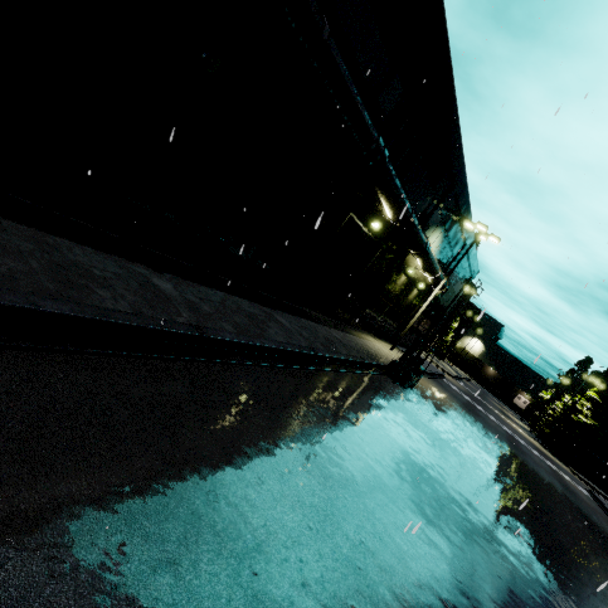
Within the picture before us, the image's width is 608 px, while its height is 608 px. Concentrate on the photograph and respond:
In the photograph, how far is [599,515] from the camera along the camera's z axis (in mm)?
25514

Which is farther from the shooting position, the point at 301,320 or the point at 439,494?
the point at 301,320

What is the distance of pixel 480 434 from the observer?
21657 millimetres

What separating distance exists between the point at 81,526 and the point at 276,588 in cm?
181

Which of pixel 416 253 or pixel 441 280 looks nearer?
pixel 416 253

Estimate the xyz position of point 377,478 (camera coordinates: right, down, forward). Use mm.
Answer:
(1363, 3169, 7493)

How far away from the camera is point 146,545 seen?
339 cm

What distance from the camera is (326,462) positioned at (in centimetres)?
673

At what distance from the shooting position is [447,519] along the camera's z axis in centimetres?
803

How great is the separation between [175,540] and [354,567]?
7.66 feet

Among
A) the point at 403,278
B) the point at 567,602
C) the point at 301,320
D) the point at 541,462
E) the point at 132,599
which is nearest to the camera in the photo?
the point at 132,599

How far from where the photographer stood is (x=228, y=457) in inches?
201

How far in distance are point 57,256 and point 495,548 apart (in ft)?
31.9

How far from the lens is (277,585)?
3.89 metres

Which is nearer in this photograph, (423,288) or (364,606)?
(364,606)

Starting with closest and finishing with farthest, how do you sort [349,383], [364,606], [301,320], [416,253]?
[364,606]
[349,383]
[301,320]
[416,253]

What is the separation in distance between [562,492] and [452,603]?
22.7 meters

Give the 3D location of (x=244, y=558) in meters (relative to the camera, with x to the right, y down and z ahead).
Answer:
(-0.53, 2.34, 3.92)

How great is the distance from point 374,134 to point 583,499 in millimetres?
29945

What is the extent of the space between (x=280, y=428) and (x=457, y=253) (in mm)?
28918

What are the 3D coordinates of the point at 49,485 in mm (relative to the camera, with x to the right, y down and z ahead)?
(-1932, 1378, 3306)

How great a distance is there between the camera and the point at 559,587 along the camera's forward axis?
884 cm

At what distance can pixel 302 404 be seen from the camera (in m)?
8.30
